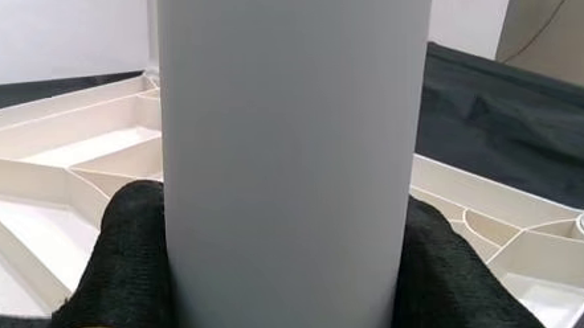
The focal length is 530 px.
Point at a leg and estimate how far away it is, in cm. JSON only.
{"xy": [294, 150], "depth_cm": 6.0}
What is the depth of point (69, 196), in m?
0.42
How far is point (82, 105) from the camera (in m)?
0.55
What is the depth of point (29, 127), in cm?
50.0
